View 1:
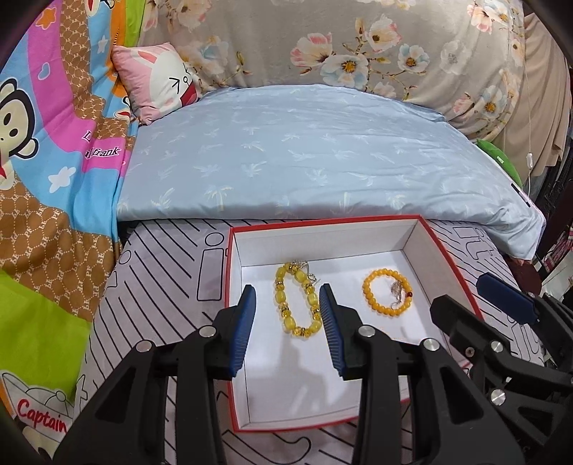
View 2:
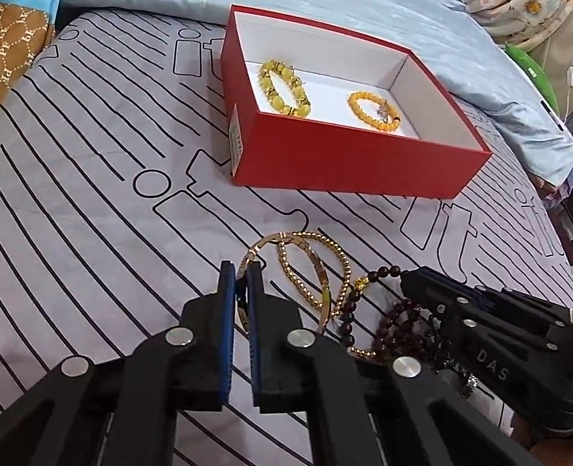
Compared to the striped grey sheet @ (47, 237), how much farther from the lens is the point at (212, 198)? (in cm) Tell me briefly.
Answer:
About 6.1cm.
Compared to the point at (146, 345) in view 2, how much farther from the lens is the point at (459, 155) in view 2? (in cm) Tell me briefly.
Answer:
Around 18.0cm, I think.
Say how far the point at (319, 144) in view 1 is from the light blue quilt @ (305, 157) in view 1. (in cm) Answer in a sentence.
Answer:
It comes to 7.9cm.
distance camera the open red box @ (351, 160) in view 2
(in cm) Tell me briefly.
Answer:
Depth: 23.6cm.
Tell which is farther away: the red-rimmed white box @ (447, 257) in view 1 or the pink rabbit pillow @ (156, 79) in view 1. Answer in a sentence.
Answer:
The pink rabbit pillow, it's more distant.
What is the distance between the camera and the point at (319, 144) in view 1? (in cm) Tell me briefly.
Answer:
43.6cm, roughly.
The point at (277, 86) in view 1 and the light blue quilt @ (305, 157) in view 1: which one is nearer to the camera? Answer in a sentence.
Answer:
The closer one is the light blue quilt @ (305, 157) in view 1.
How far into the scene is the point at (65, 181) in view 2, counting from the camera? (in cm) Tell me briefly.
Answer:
18.8cm or so.
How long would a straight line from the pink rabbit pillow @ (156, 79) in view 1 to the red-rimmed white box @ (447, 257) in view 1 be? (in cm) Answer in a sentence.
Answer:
I get 90.2cm.
